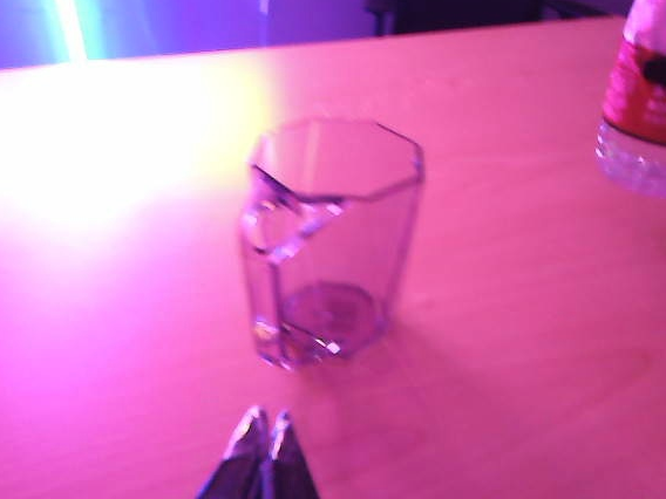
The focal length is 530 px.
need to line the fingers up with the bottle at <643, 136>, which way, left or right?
right
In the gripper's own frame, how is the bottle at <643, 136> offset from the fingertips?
202 millimeters right, 35 millimeters down, 247 millimeters forward
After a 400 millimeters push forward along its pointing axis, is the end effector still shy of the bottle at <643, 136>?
no
